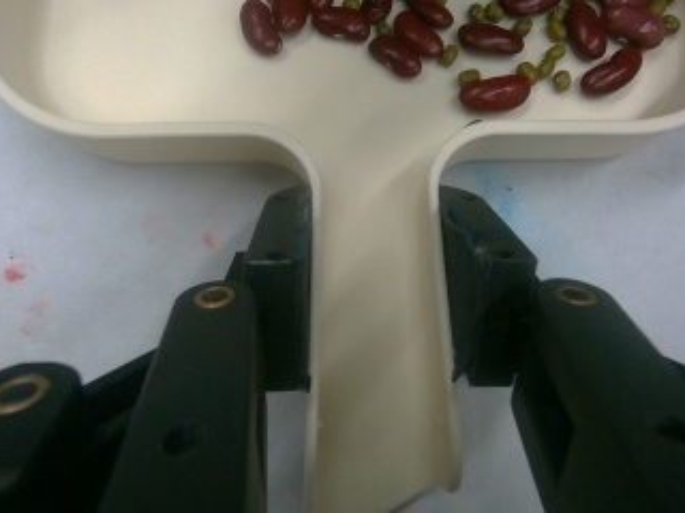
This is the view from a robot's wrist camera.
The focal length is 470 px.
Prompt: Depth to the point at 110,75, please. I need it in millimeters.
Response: 112 mm

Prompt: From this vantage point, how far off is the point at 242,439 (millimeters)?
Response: 44 mm

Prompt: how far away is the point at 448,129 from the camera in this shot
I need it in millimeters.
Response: 110 mm

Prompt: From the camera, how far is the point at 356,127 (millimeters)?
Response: 110 mm

